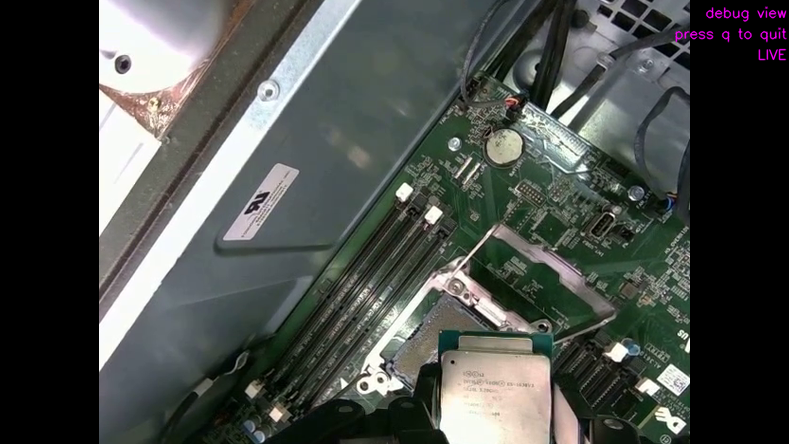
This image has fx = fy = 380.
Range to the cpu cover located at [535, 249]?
20.5 centimetres.
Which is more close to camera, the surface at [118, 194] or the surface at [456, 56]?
The surface at [456, 56].
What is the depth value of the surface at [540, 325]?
19.8 centimetres.
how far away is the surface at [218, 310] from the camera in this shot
14.5 centimetres.
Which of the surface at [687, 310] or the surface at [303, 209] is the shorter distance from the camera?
The surface at [303, 209].
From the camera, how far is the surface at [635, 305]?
19.5 centimetres.
